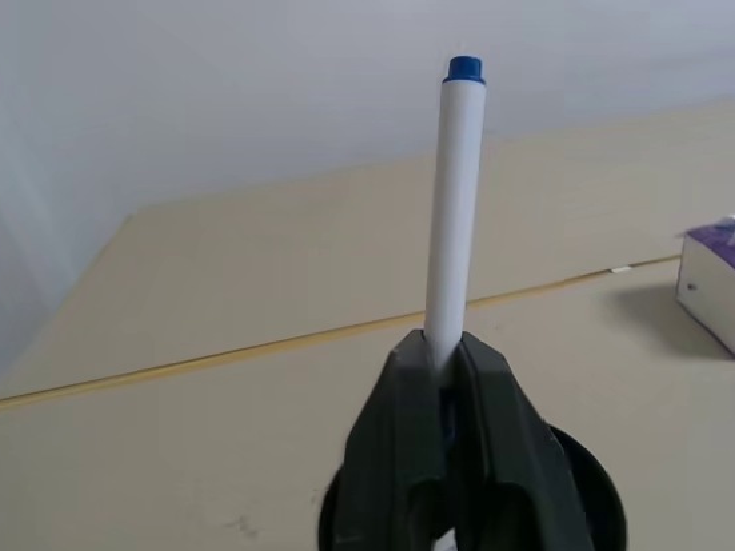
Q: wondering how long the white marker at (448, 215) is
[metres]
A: Around 0.068 meters.
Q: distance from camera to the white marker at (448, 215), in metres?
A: Around 0.115 meters.
